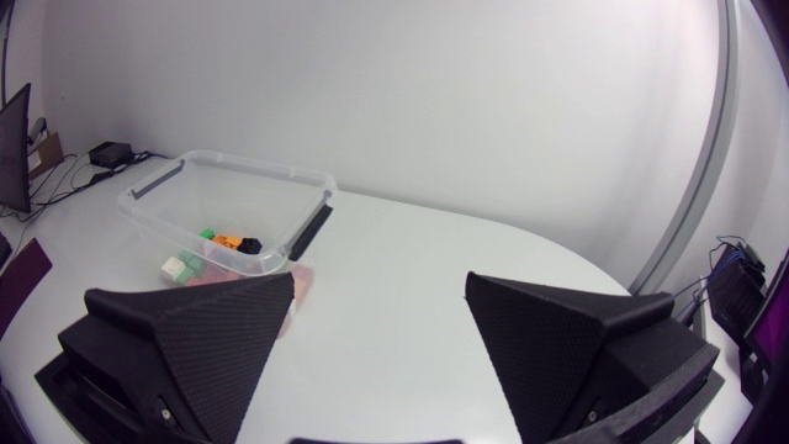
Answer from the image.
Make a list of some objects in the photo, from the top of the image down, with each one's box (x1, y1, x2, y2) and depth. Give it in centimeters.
- clear plastic bin: [117, 150, 337, 296]; 39.2 cm
- green block: [185, 254, 206, 276]; 27.1 cm

